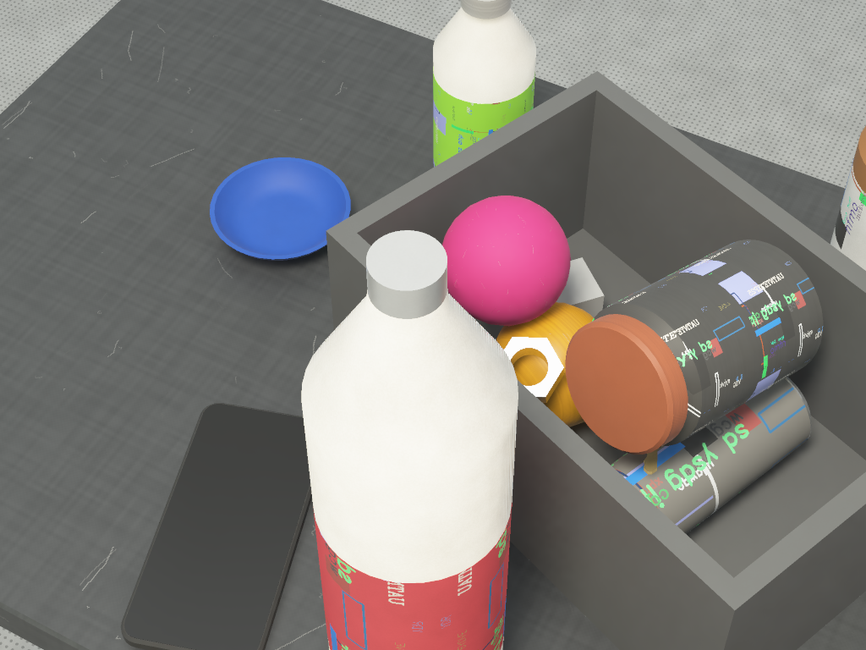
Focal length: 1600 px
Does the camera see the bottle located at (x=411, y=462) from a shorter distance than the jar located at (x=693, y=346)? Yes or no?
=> Yes.
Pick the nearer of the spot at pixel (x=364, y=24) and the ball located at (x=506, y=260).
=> the ball located at (x=506, y=260)
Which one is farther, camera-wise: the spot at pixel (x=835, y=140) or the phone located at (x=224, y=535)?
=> The spot at pixel (x=835, y=140), it's more distant.
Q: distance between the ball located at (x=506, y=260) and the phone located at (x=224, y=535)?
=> Around 21.4 cm, point to point.
